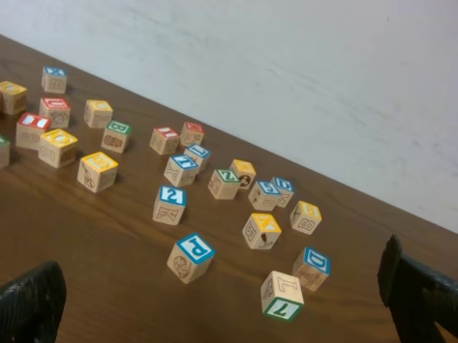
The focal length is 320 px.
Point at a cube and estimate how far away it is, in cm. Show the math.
Position in the image: (193, 252)
Edges: (175, 272), (206, 242)
Apparent size = sqrt((206 - 175)^2 + (272 - 242)^2) = 43 px
True size ≈ 4.1 cm
Distance from the camera = focal length * true size / apparent size = 320 * 4.1 / 43 = 30.5 cm
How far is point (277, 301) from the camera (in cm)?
29.0
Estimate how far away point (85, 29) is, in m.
0.583
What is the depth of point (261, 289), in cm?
32.1
